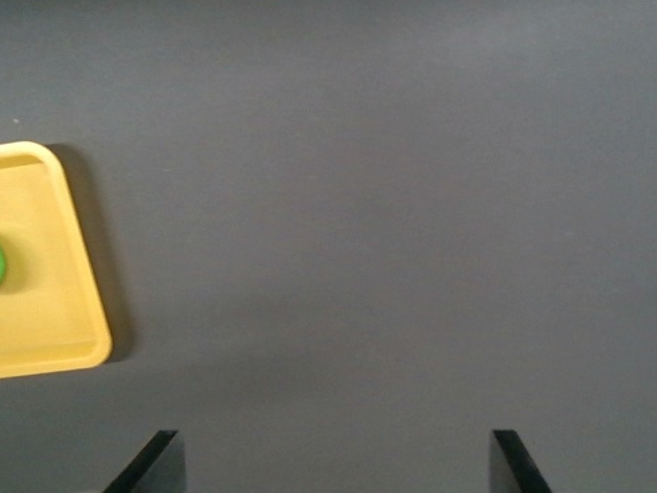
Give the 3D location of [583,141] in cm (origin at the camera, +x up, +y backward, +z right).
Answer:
(11.2, -54.0, 27.2)

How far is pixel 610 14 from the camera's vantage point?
1.677 ft

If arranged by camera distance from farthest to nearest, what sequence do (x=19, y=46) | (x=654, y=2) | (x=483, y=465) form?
(x=483, y=465), (x=19, y=46), (x=654, y=2)

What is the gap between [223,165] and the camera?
22.98 inches

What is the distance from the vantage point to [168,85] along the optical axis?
570mm

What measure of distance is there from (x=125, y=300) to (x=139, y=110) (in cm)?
22.1

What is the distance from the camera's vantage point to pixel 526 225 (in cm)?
56.6

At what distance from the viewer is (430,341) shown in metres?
0.61

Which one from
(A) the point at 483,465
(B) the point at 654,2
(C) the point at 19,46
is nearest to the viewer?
(B) the point at 654,2

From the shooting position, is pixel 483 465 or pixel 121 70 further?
pixel 483 465

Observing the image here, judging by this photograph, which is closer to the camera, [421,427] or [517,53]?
[517,53]

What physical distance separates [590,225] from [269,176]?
1.179 ft

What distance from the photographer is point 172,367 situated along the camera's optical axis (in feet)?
2.12

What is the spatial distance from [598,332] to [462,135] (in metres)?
0.28

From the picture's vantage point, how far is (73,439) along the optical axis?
683mm

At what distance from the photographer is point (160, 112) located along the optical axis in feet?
1.89

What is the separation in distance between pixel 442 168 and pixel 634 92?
212 millimetres

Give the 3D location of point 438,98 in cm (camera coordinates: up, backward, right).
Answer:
(15.5, -54.5, 11.6)

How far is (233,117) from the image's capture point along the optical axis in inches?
22.47

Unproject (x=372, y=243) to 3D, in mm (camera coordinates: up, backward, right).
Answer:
(3, -587, 50)

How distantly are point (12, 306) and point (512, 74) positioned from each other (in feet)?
2.08

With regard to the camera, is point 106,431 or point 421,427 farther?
point 106,431

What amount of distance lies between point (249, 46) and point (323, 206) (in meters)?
0.18
